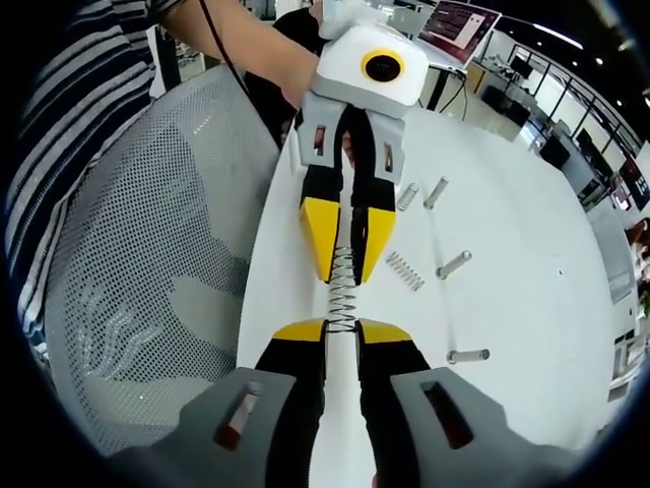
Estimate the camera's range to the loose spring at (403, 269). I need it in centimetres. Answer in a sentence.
The distance between the lens and the loose spring at (403, 269) is 25.1 centimeters.
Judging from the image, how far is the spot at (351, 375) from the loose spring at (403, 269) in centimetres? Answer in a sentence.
The spot at (351, 375) and the loose spring at (403, 269) are 13.8 centimeters apart.
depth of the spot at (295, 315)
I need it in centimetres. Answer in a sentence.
The range from the camera to the spot at (295, 315) is 20.6 centimeters.
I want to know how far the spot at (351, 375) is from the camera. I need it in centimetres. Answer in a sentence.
Relative to the camera, the spot at (351, 375) sits at a depth of 17.7 centimeters.
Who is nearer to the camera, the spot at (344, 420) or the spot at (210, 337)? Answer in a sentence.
From the camera's viewpoint, the closer of the spot at (344, 420) and the spot at (210, 337) is the spot at (344, 420).
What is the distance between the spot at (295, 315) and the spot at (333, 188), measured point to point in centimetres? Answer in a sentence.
A straight line from the spot at (295, 315) to the spot at (333, 188) would be 13.7 centimeters long.
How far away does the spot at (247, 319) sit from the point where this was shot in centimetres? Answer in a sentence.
Seen from the camera, the spot at (247, 319) lies at a depth of 19.5 centimeters.
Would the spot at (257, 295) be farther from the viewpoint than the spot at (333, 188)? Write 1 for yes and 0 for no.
1
